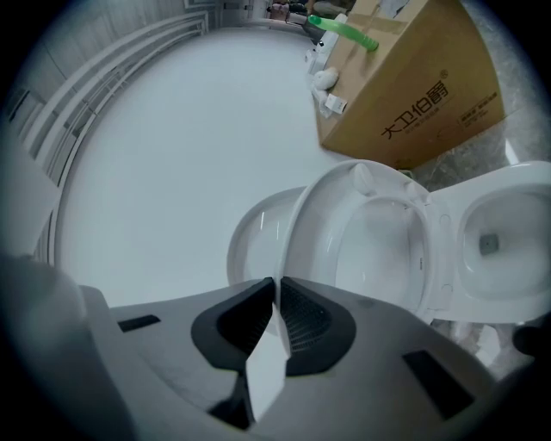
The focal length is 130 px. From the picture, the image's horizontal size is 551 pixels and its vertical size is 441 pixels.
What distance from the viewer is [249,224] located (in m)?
0.316

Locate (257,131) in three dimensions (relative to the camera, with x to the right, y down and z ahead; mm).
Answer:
(-102, -448, 595)

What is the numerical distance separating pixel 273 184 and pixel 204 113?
63.5 cm

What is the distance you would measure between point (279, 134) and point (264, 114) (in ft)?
0.615

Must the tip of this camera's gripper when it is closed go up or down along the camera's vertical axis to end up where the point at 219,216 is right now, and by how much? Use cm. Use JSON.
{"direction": "up", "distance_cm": 5.8}

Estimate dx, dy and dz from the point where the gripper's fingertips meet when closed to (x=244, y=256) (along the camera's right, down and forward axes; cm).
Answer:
(-7.4, 4.0, 19.2)

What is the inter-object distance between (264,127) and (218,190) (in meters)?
0.418

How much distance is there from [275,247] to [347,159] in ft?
2.110

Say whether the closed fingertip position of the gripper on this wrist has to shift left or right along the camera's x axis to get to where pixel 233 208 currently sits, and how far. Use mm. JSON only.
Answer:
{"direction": "left", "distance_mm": 169}

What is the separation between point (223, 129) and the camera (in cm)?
57.3

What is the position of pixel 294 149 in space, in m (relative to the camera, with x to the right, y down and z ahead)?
(0.086, -0.340, 0.598)

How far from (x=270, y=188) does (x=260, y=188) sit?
0.044 meters

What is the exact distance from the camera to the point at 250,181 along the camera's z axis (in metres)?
0.534

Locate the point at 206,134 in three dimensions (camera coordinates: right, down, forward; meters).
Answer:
(-0.370, -0.431, 0.555)

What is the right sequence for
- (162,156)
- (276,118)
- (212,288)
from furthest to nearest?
(276,118), (162,156), (212,288)

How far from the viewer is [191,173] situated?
50.5 cm

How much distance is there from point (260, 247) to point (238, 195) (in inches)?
11.36

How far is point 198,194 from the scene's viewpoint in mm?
492

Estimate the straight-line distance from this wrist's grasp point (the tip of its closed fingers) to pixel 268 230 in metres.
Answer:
0.218

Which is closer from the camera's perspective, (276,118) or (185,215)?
(185,215)

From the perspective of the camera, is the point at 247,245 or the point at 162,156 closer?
the point at 247,245

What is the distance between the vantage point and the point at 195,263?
0.440 m

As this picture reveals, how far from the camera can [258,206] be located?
319mm

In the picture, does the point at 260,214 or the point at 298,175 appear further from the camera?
the point at 298,175

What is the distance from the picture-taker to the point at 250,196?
52.0cm

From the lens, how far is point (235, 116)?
0.600m

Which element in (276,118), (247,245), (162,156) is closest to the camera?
(247,245)
